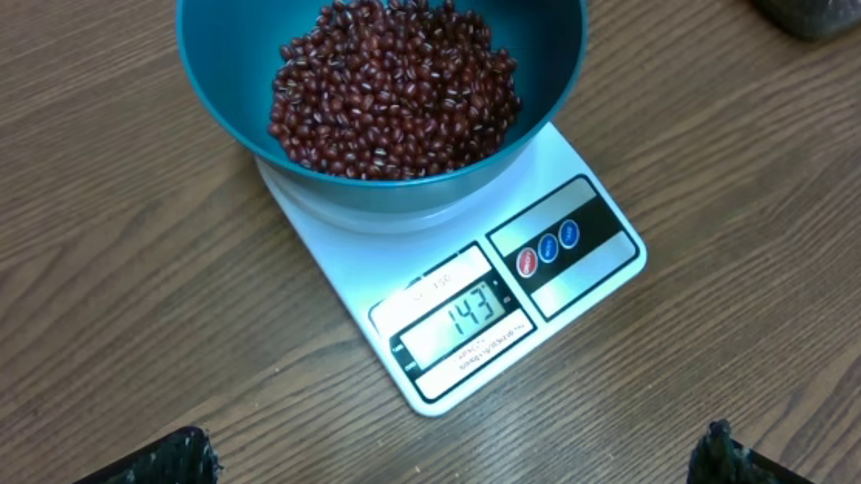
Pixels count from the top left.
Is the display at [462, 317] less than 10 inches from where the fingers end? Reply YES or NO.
YES.
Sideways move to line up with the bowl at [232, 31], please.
Left 4.0 inches.
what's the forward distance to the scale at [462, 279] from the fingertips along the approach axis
6.3 inches.
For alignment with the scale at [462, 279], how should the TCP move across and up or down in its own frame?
Right 0.1 inches and down 1.6 inches.
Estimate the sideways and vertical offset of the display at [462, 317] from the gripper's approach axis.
Right 0.1 inches and down 2.2 inches.
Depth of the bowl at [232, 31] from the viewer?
8.9 inches.
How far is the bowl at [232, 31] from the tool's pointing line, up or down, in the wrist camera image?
Up 2.9 inches.
